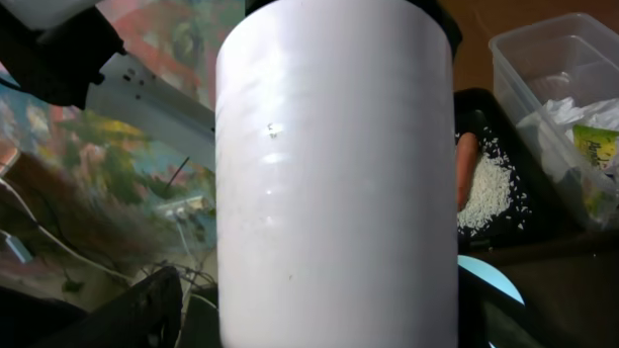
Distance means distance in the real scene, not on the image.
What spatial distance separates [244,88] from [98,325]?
58 millimetres

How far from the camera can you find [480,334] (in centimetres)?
7.3

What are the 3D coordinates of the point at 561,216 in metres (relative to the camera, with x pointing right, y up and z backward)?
(0.307, -0.052, -0.401)

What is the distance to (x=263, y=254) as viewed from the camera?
0.224 feet

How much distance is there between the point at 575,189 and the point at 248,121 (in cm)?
45.0

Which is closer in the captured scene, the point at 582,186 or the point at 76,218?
the point at 582,186

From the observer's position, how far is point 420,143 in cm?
7.2

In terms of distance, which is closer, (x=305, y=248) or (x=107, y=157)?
(x=305, y=248)

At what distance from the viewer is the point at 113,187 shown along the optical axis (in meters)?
1.361

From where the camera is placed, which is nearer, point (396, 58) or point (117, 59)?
point (396, 58)

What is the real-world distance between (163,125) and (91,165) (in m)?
1.144

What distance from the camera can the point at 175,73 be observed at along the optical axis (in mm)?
960

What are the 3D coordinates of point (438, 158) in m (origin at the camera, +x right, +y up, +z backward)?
(0.030, 0.004, -0.076)

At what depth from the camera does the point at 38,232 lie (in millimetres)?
1217

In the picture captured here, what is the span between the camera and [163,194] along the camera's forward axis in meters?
1.401

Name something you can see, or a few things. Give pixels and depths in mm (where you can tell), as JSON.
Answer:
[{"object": "black bin", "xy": [533, 221], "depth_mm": 412}, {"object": "clear tub", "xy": [558, 54]}]

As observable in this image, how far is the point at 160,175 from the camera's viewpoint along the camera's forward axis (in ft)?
4.312

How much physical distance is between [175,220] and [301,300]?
1.597 m
